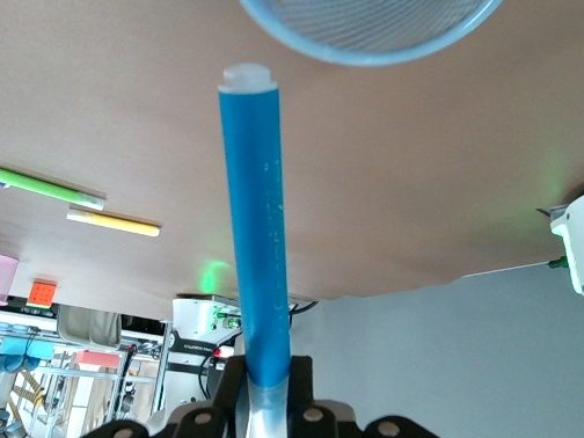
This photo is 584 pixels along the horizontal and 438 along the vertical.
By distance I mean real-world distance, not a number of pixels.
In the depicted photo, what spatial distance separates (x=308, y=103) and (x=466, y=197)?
0.776 feet

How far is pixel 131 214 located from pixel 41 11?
1.293 feet

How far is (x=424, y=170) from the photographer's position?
45.1cm

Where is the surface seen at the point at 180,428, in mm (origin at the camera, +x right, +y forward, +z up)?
(-28, 114, -53)

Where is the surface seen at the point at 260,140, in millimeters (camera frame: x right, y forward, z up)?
(-8, 116, 20)

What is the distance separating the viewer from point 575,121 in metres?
0.350

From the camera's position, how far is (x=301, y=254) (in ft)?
2.511

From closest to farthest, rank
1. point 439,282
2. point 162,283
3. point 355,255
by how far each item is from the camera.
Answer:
point 355,255, point 439,282, point 162,283

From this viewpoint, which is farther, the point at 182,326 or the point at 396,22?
the point at 182,326

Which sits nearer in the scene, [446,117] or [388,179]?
[446,117]

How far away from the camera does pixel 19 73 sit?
1.193 ft

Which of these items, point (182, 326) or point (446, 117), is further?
point (182, 326)

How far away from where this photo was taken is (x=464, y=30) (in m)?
0.155

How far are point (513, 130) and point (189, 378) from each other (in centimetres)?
103.0

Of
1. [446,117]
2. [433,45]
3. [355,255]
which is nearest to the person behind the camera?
[433,45]

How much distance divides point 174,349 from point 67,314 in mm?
1060

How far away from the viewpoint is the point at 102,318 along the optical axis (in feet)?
6.877

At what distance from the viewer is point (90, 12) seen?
0.294 m

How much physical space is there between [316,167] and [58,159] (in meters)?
0.293

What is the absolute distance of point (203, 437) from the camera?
0.109 meters

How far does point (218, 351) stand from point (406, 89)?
40.14 inches

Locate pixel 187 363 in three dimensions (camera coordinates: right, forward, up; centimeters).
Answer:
(-27.0, 115.7, -37.1)

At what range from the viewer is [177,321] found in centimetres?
120.7
